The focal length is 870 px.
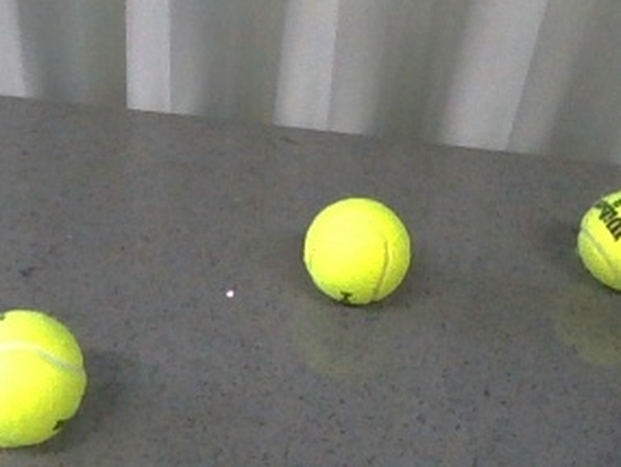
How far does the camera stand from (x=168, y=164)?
2.274 feet

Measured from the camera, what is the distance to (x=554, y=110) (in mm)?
760

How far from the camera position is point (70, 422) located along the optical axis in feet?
1.479

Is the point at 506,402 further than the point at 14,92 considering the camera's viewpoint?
No

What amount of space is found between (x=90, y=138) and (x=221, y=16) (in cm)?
15.0

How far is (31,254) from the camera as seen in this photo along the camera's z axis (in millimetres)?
569

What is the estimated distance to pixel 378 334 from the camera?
0.547 metres

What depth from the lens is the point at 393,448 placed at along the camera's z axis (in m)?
0.471

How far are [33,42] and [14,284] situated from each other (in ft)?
0.940

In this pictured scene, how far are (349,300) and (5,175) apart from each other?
28.9 centimetres

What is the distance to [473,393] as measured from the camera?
51.5 cm

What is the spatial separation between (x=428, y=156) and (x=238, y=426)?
36.0 centimetres

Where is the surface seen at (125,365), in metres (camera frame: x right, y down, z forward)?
(-0.107, 0.076, 0.494)

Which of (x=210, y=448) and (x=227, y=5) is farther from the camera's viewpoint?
(x=227, y=5)

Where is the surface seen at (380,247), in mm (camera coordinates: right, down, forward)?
(41, 8, 541)

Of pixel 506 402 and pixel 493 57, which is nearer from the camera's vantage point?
pixel 506 402

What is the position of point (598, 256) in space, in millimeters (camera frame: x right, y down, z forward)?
(188, 15, 607)

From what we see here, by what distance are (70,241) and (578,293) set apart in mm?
346

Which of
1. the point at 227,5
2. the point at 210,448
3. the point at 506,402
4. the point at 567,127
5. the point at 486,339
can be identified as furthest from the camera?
the point at 567,127

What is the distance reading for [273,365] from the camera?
511 millimetres

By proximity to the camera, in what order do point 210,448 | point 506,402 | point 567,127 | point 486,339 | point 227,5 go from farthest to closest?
point 567,127
point 227,5
point 486,339
point 506,402
point 210,448

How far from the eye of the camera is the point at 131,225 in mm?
611

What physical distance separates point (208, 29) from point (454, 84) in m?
0.211
